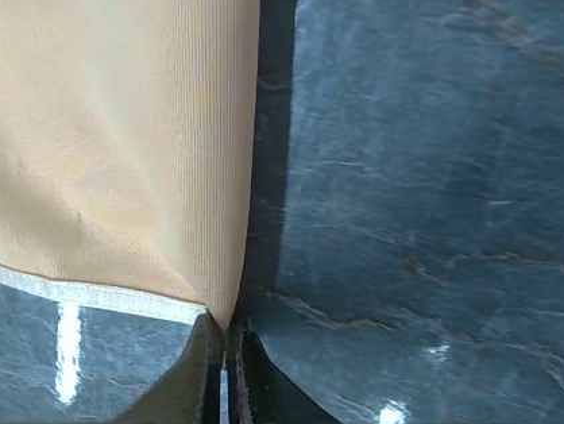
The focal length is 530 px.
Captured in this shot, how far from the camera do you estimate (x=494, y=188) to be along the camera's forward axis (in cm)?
11.7

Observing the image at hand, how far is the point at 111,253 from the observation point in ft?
0.52

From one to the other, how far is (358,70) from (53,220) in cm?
10.3

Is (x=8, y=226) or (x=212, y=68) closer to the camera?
(x=212, y=68)

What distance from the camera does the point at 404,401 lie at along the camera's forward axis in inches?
5.58

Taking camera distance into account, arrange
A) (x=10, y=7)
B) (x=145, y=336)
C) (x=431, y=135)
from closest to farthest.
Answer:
1. (x=431, y=135)
2. (x=10, y=7)
3. (x=145, y=336)

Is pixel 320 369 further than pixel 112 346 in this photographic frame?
No

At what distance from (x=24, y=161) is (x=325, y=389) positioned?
11.3 centimetres

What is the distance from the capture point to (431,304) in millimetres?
130

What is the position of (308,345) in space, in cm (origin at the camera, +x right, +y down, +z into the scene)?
(0.7, 3.7, 14.6)

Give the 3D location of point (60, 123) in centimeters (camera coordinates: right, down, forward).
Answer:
(-6.3, -2.5, 14.6)

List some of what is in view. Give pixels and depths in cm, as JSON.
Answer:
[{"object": "napkin", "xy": [47, 92], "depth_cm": 14.4}]

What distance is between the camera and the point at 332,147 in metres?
0.12

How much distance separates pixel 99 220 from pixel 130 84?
4.4 centimetres

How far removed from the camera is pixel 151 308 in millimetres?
161

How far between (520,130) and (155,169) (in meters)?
0.09

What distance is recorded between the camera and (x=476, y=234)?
121 mm

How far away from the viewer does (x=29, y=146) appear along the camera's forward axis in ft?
0.50
